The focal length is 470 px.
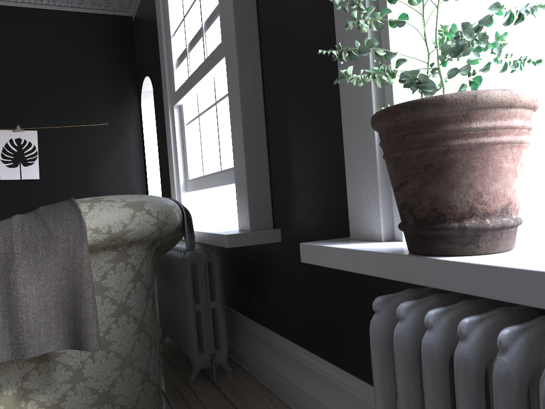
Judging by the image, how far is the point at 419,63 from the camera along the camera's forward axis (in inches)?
60.8

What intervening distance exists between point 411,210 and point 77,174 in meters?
5.39

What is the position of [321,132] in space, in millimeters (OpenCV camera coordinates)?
(206, -343, 1999)

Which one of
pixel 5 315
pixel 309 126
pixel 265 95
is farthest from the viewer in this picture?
pixel 265 95

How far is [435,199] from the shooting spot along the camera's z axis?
102 centimetres

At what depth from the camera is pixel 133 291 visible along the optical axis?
2.13 meters

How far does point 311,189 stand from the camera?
211 centimetres

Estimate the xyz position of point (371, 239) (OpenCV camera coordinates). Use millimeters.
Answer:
(315, 82, 1499)

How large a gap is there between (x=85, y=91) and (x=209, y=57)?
11.3 feet

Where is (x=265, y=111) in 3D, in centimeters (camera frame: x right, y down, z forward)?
(-4, -54, 250)

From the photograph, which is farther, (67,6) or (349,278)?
(67,6)

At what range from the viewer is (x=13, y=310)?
162cm

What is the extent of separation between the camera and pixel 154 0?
4.77 meters

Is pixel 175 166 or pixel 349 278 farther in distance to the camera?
pixel 175 166

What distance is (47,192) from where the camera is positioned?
5591 mm

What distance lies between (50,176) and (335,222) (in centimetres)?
468

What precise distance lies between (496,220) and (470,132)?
199 millimetres

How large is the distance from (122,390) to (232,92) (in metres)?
1.56

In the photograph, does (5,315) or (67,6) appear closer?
(5,315)

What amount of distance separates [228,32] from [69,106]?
3888mm

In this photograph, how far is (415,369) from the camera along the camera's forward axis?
3.36 feet

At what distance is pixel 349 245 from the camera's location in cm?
143

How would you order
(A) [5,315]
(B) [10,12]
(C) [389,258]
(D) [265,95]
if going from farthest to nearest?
(B) [10,12], (D) [265,95], (A) [5,315], (C) [389,258]
